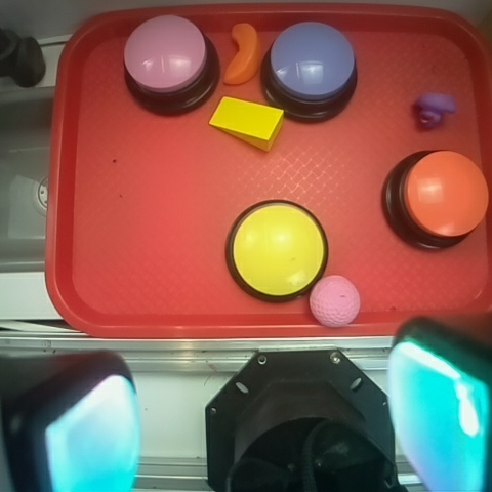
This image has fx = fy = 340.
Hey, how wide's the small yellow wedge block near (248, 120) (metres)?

Close to 0.033 metres.

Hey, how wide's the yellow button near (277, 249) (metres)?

Close to 0.081 metres.

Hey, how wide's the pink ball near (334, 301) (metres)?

Close to 0.040 metres.

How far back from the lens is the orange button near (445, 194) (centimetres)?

It's 26.8 centimetres away.

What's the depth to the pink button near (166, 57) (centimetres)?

Roughly 27.2 centimetres.

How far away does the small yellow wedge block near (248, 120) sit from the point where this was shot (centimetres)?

Around 28.4 centimetres.

